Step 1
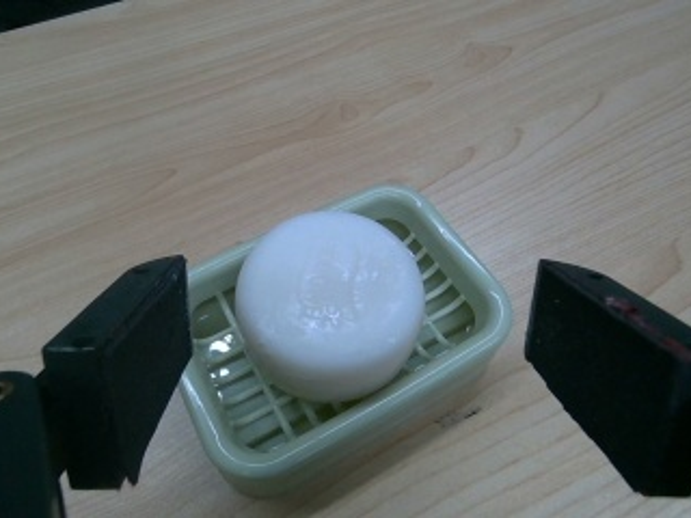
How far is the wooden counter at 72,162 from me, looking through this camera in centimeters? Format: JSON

{"value_cm": 24.4}

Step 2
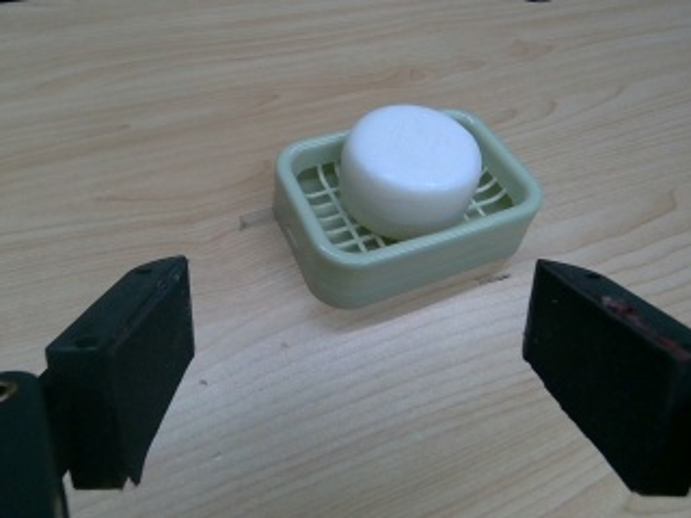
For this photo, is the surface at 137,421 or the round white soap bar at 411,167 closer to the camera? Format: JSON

{"value": "surface at 137,421"}

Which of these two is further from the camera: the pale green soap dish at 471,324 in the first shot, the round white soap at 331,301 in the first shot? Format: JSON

{"value": "pale green soap dish"}

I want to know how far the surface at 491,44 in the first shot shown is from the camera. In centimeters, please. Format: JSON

{"value_cm": 31.6}

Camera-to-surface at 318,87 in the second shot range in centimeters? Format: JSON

{"value_cm": 32.3}

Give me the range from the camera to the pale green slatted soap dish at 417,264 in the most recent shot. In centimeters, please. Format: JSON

{"value_cm": 21.7}

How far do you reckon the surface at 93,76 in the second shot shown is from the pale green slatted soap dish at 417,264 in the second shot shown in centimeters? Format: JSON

{"value_cm": 25.6}

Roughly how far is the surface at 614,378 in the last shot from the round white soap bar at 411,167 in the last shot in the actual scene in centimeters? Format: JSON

{"value_cm": 14.5}

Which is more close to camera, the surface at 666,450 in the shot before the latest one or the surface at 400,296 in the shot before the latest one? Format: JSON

{"value": "surface at 666,450 in the shot before the latest one"}

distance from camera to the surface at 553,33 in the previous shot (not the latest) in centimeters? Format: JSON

{"value_cm": 32.6}

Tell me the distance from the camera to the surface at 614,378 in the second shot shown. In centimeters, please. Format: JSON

{"value_cm": 7.7}

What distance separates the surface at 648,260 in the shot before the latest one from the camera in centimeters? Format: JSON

{"value_cm": 23.2}

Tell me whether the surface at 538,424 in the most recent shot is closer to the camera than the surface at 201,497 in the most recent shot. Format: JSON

{"value": false}

